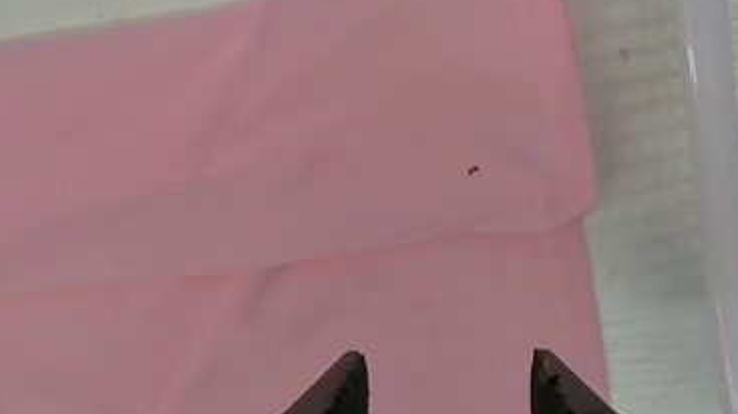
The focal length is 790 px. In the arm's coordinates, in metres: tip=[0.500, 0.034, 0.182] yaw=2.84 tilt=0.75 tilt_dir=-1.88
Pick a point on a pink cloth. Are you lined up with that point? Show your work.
Pink cloth: at (69, 238)
Going straight down, the gripper lands at: (452, 249)
Offset right in the image ≈ -0.148 m
Offset up in the image ≈ 0.005 m
Image right, in the arm's axes = (cos(yaw), sin(yaw)) = (cos(2.84), sin(2.84)) = (-0.955, 0.297)
Image up, in the arm's axes = (-sin(yaw), cos(yaw)) = (-0.297, -0.955)
Move = offset right * image right + offset up * image up = -0.148 * (-0.955, 0.297) + 0.005 * (-0.297, -0.955) = (0.140, -0.049) m
New position = tip + move = (0.500, 0.034) + (0.140, -0.049) = (0.640, -0.015) m
Distance to move = sqrt(0.140^2 + (-0.049)^2) = 0.148 m
Lined up (within 0.02 m)? 0.148 >= 0.02, so no
